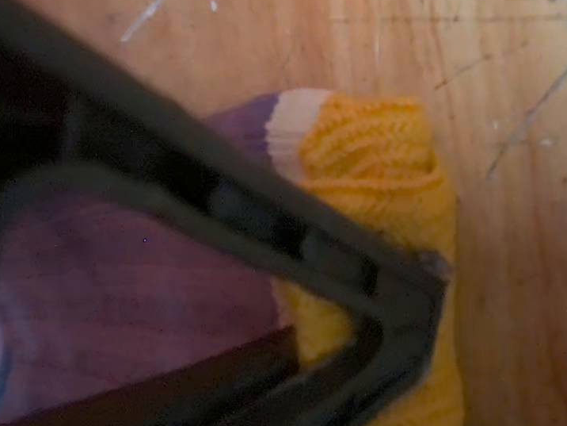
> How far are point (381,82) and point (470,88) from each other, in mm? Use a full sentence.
The vector from point (381,82) to point (470,88) has a length of 18 mm.
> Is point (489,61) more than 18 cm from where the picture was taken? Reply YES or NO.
NO
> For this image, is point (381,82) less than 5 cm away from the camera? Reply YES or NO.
NO
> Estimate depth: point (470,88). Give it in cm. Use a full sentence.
Point (470,88) has a depth from the camera of 8.5 cm.
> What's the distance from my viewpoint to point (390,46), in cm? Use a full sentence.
The range from the camera to point (390,46) is 9.4 cm.
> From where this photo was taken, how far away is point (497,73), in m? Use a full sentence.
Seen from the camera, point (497,73) lies at a depth of 0.081 m.
